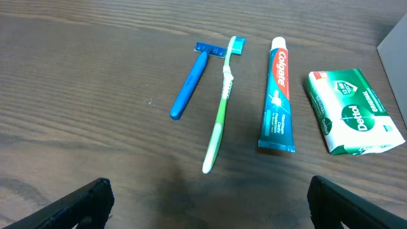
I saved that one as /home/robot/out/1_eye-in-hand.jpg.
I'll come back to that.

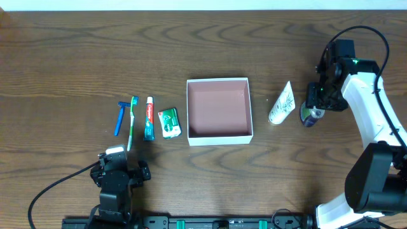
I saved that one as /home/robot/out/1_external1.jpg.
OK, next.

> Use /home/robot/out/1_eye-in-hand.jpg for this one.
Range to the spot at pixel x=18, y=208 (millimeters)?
181 mm
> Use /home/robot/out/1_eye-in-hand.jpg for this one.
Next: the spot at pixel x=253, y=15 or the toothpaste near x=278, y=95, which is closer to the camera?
the toothpaste near x=278, y=95
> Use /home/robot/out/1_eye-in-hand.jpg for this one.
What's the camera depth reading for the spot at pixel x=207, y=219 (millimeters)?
172 mm
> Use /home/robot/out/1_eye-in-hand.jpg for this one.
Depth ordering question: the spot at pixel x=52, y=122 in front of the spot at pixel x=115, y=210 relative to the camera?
no
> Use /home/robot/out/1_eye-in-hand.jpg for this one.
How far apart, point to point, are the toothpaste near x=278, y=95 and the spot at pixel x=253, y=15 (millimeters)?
163 mm
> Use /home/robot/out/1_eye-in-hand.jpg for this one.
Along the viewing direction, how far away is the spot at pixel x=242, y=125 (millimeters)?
216 mm
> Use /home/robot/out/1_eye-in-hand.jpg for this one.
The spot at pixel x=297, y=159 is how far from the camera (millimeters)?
195 mm
